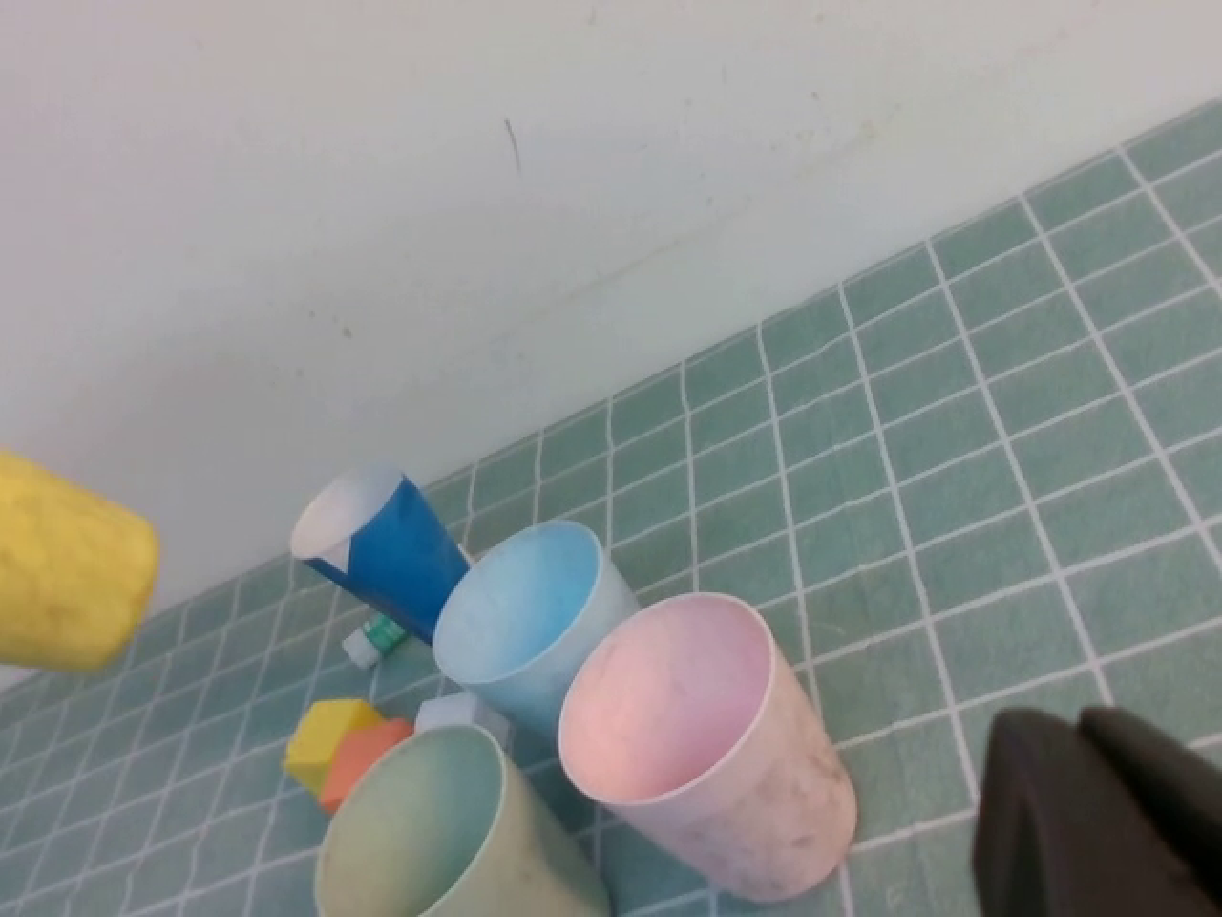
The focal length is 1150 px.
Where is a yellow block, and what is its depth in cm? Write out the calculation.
Position in the image: (329, 721)
Edge pixels: (292, 777), (359, 699)
Size in the image = √((359 − 292)² + (777 − 699)²) = 103 px
Physical size ≈ 4.1 cm
Depth = focal length × physical size ÷ size in the image = 1150 × 4.1 ÷ 103 = 45.8 cm
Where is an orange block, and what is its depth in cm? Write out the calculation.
Position in the image: (363, 746)
Edge pixels: (320, 792), (395, 718)
Size in the image = √((395 − 320)² + (792 − 718)²) = 105 px
Physical size ≈ 4.2 cm
Depth = focal length × physical size ÷ size in the image = 1150 × 4.2 ÷ 105 = 46.0 cm
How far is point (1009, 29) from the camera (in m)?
0.49
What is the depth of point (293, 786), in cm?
52.9
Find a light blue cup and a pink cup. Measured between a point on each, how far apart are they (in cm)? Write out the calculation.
Light blue cup: at (541, 600), depth ≈ 43.8 cm
Pink cup: at (694, 734), depth ≈ 37.6 cm
Offset across the image ≈ 6.4 cm
Depth offset = 43.8 − 37.6 = 6.2 cm
Straight-line distance = √(offset across the image² + depth offset²) = √(6.4² + 6.2²) = 8.9 cm
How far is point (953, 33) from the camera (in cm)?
49.6
